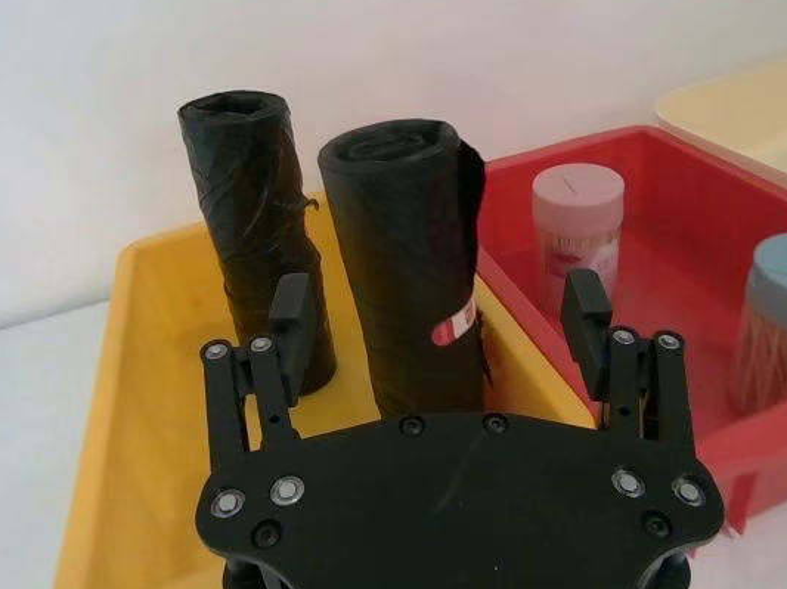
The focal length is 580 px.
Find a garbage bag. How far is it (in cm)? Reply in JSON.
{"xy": [236, 132], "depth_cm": 25.7}
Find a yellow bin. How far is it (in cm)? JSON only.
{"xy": [132, 542], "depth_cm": 21.2}
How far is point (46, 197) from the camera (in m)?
0.376
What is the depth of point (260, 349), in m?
0.152
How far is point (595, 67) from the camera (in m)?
0.502
